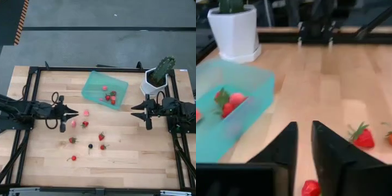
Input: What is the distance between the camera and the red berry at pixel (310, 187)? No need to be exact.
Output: 221 millimetres
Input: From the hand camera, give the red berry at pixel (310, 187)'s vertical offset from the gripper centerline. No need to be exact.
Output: down: 124 millimetres
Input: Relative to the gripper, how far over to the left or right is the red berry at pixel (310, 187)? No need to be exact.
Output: right: 17 millimetres
